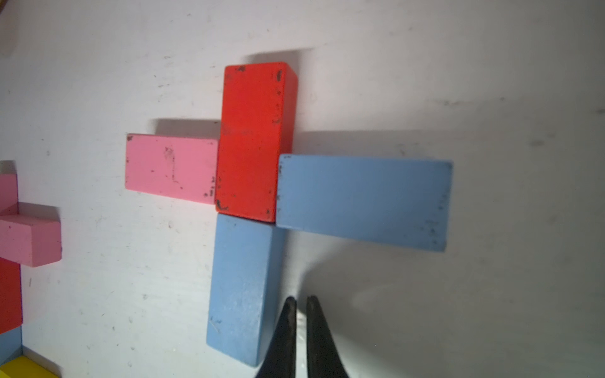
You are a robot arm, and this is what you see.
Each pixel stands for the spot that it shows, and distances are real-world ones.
line length the spot at <551, 303> to the spot at <310, 317> ... 3.2 in
true distance the spot at <502, 137> to the spot at <501, 292> ... 2.0 in
the spot at <449, 73> z-depth ... 3.1 in
the spot at <501, 292> depth from viewpoint ... 3.0 in
depth of the spot at <502, 137> ... 2.9 in
the spot at <354, 20> z distance from camera ... 3.4 in
